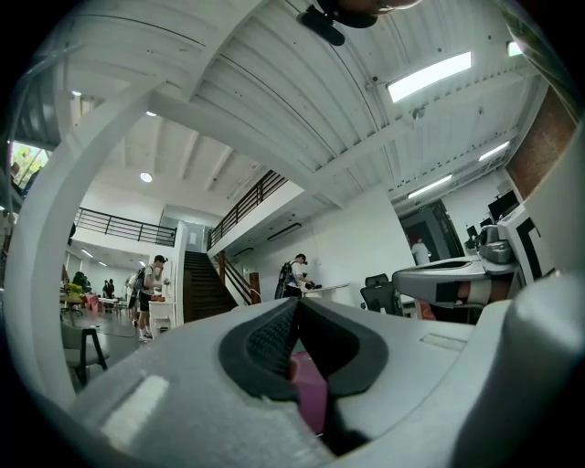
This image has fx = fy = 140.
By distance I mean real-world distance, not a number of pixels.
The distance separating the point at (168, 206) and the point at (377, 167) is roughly 8.01 meters.
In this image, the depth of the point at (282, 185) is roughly 2.64 meters.
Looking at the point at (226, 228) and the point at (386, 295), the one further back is the point at (226, 228).
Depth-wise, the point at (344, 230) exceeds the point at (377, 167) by 0.76 meters.
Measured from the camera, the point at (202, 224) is 6.35 meters away.
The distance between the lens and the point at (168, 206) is 5.10 meters.
